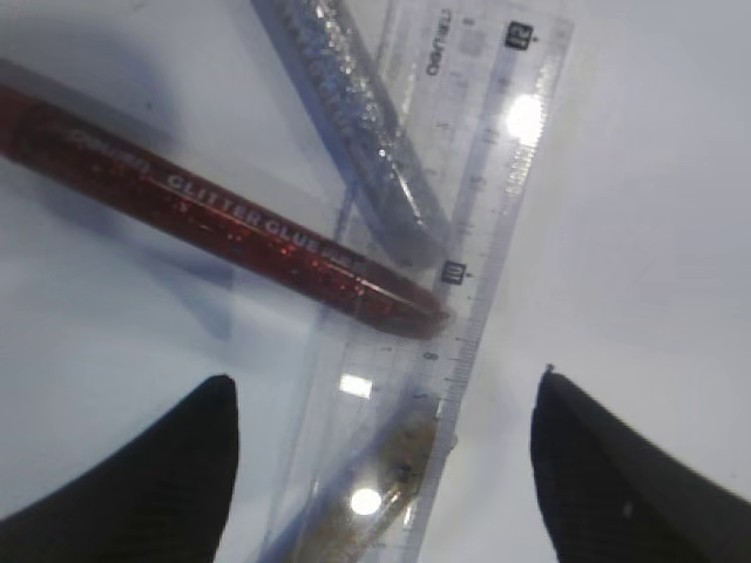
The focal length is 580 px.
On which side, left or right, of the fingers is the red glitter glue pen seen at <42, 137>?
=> Left.
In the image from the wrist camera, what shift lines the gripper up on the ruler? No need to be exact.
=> 2 cm right / 6 cm up.
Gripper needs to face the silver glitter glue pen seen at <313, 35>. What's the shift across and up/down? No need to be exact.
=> 1 cm left / 7 cm up.
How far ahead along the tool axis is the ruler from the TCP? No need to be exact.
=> 3 cm.
